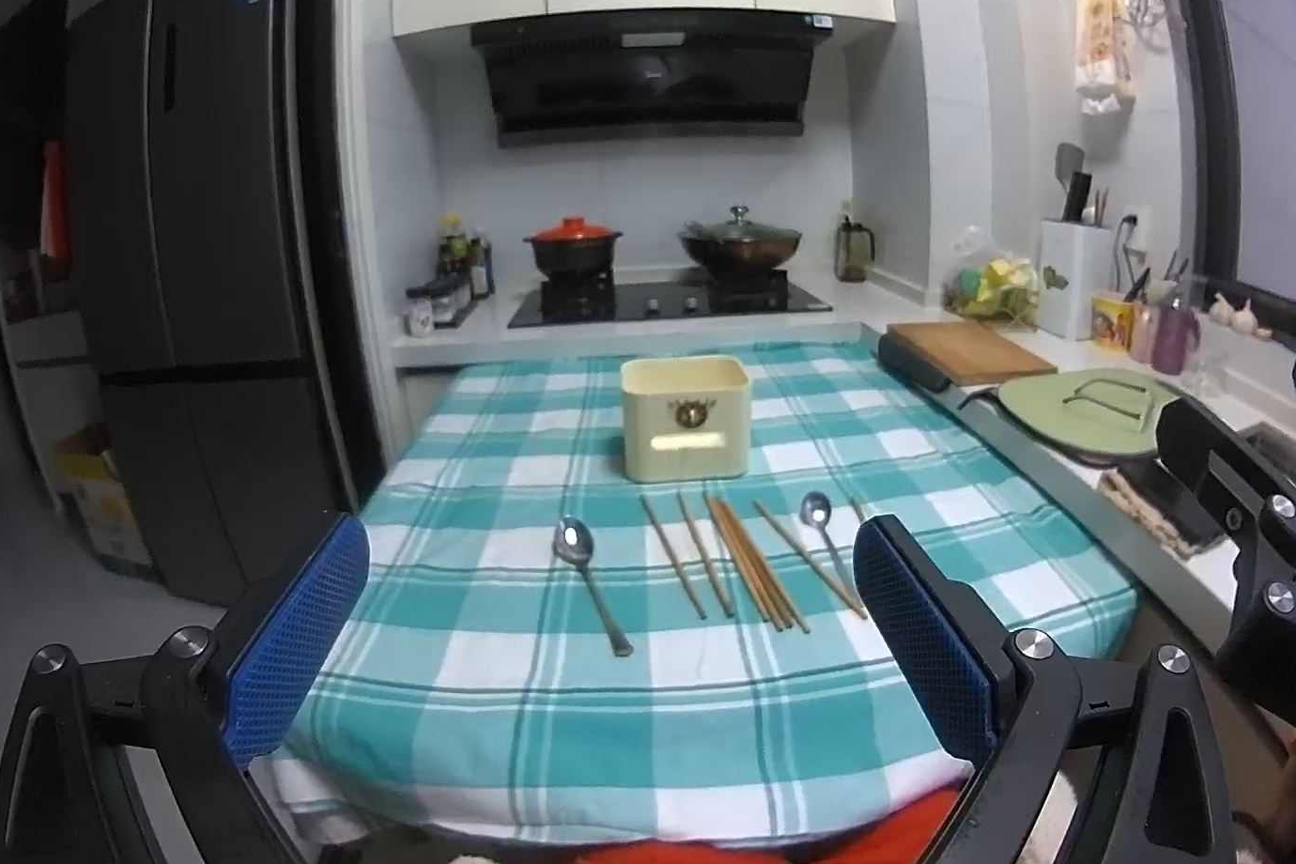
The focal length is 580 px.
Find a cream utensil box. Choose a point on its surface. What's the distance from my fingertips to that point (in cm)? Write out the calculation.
Where the fingertips would meet: at (606, 504), depth ≈ 13.1 cm
Cream utensil box: at (687, 411), depth ≈ 68.7 cm
Ahead = object depth - fingertip depth = 68.7 - 13.1 = 55.6 cm
Right of the fingertips ≈ 9.6 cm
Down from the fingertips ≈ 3.5 cm
Distance = √(ahead² + right² + down²) = √(55.6² + 9.6² + 3.5²) = 56.5 cm
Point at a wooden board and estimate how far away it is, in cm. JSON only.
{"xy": [969, 352], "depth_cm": 86.1}
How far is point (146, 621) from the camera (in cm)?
126.9
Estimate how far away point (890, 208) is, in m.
1.39
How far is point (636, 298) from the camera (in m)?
1.50
